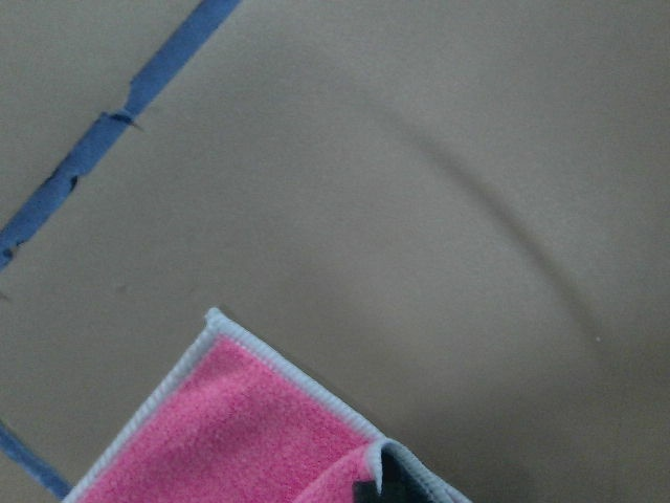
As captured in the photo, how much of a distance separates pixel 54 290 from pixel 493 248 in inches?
6.61

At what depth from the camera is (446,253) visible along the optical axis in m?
0.182

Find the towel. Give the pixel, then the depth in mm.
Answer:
[241,430], 188 mm

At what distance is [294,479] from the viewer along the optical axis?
0.191 metres

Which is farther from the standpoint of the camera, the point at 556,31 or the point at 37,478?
the point at 37,478

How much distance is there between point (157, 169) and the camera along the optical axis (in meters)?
0.179

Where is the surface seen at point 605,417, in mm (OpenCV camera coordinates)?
(105, 66, 189)

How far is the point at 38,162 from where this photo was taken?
180 mm

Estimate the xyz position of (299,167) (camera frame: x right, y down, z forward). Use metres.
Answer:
(-0.013, -0.031, 0.179)

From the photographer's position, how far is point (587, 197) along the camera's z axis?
0.178 m

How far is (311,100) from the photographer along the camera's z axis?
0.175 meters

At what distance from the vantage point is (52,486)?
0.645 ft

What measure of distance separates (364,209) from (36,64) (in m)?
0.131

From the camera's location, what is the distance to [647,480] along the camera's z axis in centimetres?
19.2

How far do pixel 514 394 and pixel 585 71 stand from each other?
123mm

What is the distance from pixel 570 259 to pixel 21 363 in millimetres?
216
